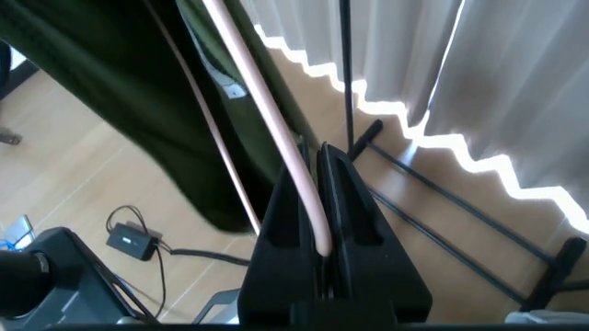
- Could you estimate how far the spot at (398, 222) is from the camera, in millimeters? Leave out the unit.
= 1060
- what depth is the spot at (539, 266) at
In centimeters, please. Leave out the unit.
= 91.4
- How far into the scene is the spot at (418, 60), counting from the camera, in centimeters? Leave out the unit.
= 93.7
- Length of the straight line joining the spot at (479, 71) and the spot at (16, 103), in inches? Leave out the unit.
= 96.4
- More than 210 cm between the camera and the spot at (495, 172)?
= no
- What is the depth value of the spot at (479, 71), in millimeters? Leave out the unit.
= 822
